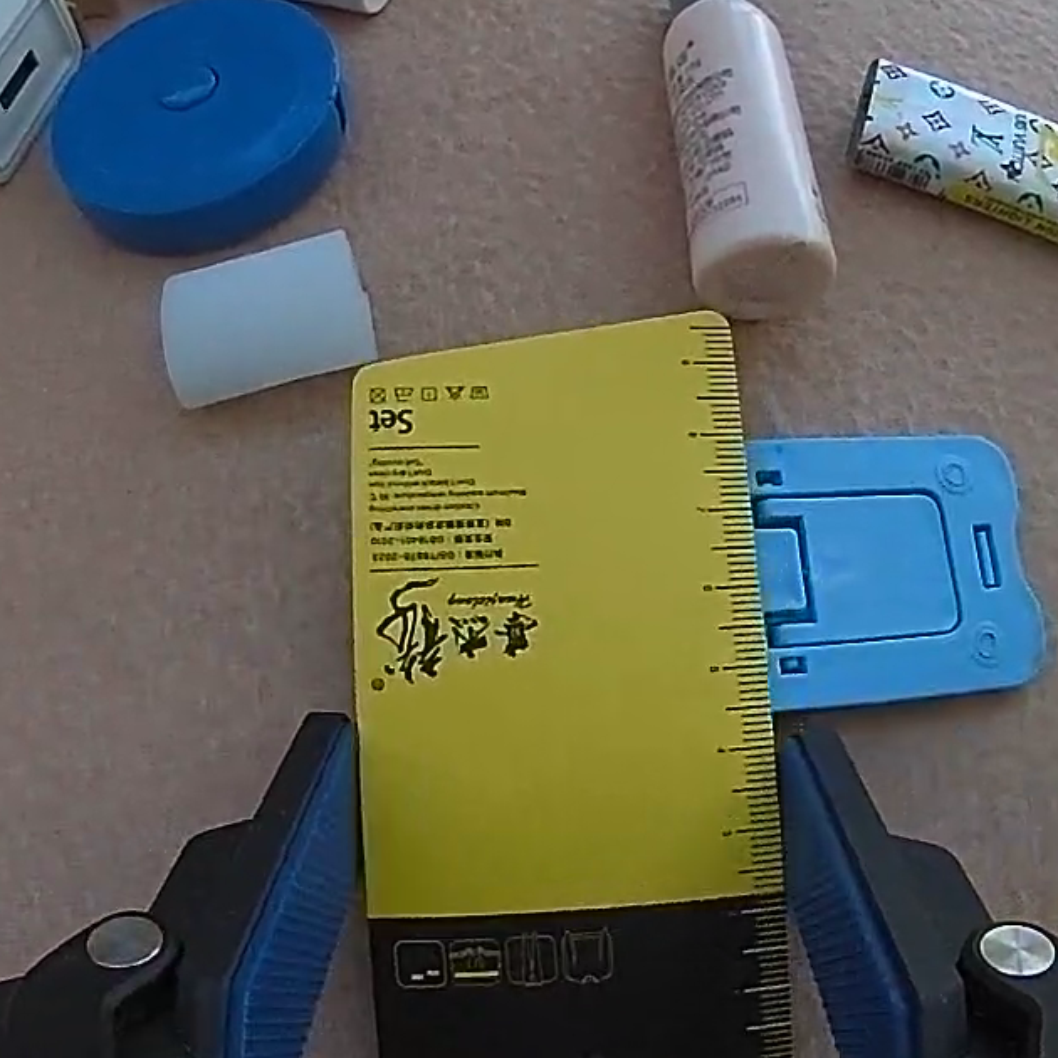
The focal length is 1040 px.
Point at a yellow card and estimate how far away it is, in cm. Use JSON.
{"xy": [568, 607], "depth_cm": 12.1}
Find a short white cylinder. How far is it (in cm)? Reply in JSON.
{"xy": [269, 318], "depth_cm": 13.7}
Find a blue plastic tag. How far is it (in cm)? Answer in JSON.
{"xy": [904, 573], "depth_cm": 13.1}
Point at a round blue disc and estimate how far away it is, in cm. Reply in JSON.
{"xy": [202, 145], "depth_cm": 14.6}
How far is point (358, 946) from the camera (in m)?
0.116
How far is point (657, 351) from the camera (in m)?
0.133
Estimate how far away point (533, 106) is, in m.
0.166
